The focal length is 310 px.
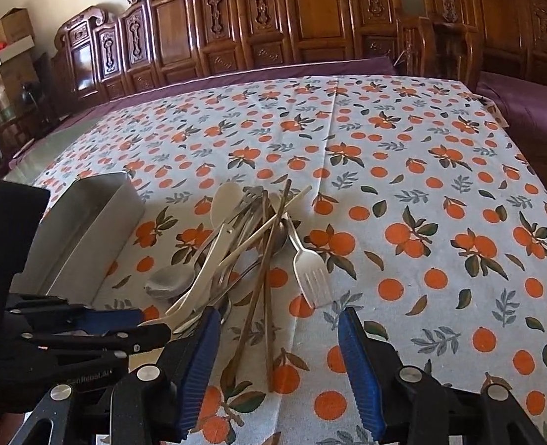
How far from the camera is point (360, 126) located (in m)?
0.436

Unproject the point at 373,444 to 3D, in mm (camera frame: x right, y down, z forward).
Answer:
(62, 137, 145)

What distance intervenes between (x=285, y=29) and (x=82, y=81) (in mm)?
1315

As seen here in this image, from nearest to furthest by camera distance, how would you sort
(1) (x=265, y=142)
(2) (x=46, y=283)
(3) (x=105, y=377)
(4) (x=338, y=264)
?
(3) (x=105, y=377), (4) (x=338, y=264), (2) (x=46, y=283), (1) (x=265, y=142)

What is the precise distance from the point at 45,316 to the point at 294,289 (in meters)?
0.192

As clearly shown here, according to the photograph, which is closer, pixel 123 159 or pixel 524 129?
pixel 123 159

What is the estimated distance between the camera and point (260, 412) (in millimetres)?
176

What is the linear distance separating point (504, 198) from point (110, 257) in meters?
0.452

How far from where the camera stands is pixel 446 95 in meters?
0.503

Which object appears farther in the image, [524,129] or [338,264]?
[524,129]

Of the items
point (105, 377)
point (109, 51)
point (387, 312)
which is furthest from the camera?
point (109, 51)

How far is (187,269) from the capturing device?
0.281 metres

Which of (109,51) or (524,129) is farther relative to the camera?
(109,51)

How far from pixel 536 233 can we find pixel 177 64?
1.566 metres

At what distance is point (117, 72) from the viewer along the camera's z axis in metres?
1.434

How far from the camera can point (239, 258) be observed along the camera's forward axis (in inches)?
11.09

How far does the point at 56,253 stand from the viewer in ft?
1.104

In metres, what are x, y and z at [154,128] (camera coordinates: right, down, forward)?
(-0.255, -0.204, 0.601)

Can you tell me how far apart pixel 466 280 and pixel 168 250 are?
0.289 m

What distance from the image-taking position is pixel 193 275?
0.273 m

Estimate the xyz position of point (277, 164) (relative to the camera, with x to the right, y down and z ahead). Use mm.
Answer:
(5, -75, 391)

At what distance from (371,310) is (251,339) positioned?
3.71 inches

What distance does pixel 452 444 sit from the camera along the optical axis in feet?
0.424
